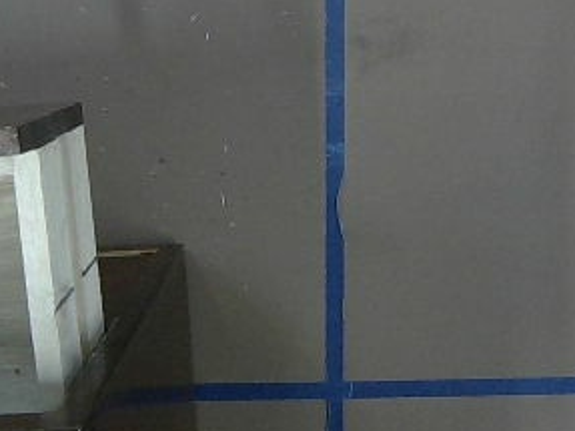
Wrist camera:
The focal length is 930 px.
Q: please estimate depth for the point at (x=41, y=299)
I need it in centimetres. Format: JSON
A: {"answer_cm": 34.0}
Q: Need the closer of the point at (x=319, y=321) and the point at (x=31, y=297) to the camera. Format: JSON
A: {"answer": "point at (x=31, y=297)"}
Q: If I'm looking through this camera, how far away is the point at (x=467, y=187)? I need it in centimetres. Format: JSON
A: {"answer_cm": 49.3}
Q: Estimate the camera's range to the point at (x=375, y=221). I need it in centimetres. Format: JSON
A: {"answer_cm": 49.8}
